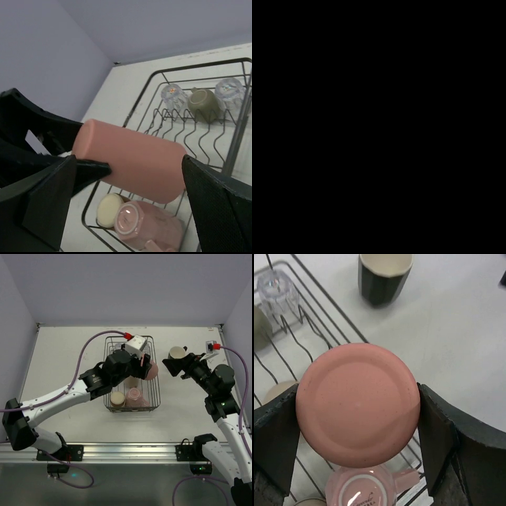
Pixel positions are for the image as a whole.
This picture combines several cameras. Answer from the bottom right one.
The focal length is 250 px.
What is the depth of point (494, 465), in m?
0.054
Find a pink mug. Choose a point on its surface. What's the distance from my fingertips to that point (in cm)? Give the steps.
Where the fingertips would meet: at (359, 403), depth ≈ 14.8 cm
Pink mug: at (366, 495), depth ≈ 24.1 cm
Ahead = object depth - fingertip depth = 24.1 - 14.8 = 9.3 cm
Right of the fingertips ≈ 0.1 cm
Down from the fingertips ≈ 10.5 cm
Distance = sqrt(ahead^2 + right^2 + down^2) = sqrt(9.3^2 + 0.1^2 + 10.5^2) = 14.0 cm
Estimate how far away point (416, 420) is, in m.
0.120
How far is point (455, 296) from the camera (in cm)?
49.7
